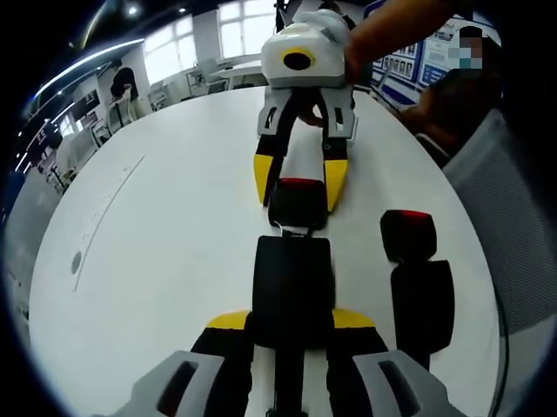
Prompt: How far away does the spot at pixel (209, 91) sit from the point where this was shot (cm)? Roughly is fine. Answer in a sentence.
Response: The spot at pixel (209, 91) sits 161 cm from the camera.

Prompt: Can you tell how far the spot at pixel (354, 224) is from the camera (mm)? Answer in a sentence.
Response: In camera coordinates, the spot at pixel (354, 224) has a depth of 165 mm.

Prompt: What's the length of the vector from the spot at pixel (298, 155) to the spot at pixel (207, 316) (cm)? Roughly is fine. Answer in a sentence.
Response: distance from the spot at pixel (298, 155) to the spot at pixel (207, 316) is roughly 21 cm

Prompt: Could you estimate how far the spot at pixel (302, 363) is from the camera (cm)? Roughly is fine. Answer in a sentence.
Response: In this image, the depth of the spot at pixel (302, 363) is roughly 9 cm.

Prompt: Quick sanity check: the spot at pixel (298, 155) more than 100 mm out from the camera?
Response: yes

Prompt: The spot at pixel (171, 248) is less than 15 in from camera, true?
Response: yes

